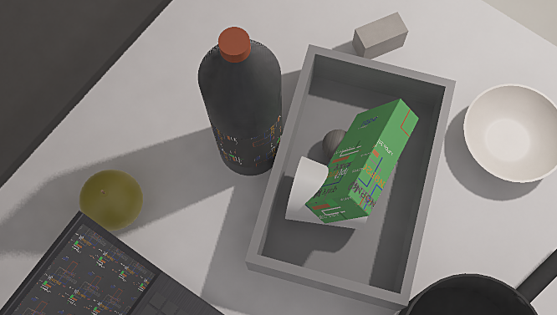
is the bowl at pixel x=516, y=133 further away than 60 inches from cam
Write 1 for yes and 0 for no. 0
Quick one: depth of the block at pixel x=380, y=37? The depth is 36.1 inches.
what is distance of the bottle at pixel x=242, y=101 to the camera Its depth is about 26.5 inches.
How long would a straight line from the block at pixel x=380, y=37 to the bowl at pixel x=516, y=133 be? My estimate is 9.2 inches.
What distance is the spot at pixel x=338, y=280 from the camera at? Estimated at 31.1 inches.
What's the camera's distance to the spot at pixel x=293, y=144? Estimated at 36.1 inches.
